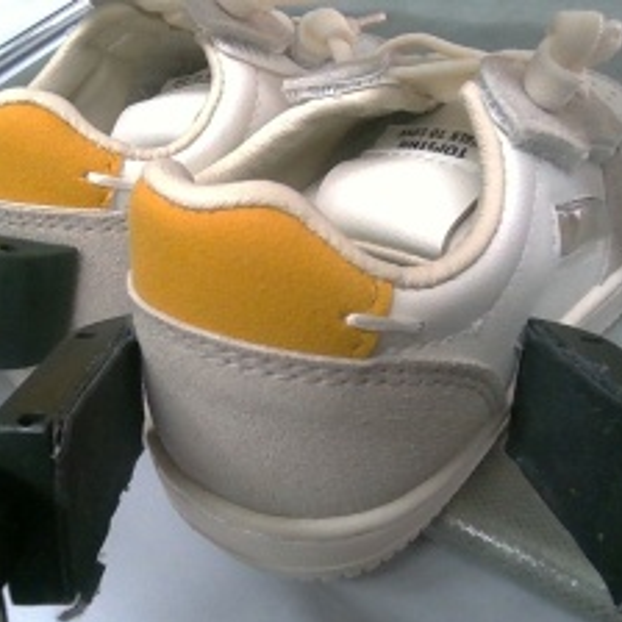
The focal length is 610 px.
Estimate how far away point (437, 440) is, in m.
0.098
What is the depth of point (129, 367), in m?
0.086
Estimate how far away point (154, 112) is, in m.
0.131
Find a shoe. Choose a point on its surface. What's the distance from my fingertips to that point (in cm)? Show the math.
Where the fingertips would meet: pixel (316, 368), depth ≈ 11.2 cm
Shoe: pixel (354, 256), depth ≈ 7.8 cm
Ahead = object depth − fingertip depth = 7.8 − 11.2 = -3.4 cm
Right of the fingertips ≈ 0.2 cm
Down from the fingertips ≈ -1.6 cm
Straight-line distance = √(ahead² + right² + down²) = √((-3.4)² + 0.2² + (-1.6)²) = 3.8 cm
